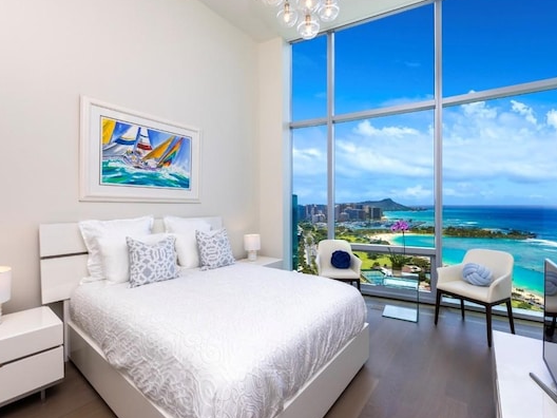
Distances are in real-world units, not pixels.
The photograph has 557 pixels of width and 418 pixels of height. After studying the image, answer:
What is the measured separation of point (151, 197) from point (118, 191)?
33 centimetres

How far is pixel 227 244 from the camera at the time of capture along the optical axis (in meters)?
3.01

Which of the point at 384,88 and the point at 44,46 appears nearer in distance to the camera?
the point at 44,46

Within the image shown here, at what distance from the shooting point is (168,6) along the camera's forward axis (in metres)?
3.08

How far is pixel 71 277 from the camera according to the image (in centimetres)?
226

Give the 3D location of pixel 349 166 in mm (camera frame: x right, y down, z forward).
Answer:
(1035, -621, 4021)

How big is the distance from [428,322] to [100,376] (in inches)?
117

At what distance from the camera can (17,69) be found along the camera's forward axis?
208cm

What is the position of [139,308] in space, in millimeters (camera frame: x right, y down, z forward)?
(-828, 595, 1647)

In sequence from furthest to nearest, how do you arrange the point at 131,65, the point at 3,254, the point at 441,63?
1. the point at 441,63
2. the point at 131,65
3. the point at 3,254

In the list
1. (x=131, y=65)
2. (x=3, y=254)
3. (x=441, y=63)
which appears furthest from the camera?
(x=441, y=63)

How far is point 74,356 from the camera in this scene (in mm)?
2104

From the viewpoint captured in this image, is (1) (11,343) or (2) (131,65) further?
(2) (131,65)

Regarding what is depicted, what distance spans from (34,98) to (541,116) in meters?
4.83

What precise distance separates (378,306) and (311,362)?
7.31ft

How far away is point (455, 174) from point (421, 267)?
4.03ft

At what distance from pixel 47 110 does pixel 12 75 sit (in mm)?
291

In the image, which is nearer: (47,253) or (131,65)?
(47,253)

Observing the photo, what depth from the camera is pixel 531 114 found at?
3.04m

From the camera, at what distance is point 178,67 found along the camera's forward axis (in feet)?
10.5

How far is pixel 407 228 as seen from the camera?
3582 mm

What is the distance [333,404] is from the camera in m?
1.75

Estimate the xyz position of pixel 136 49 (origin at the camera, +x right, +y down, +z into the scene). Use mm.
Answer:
(-1441, -1624, 2806)
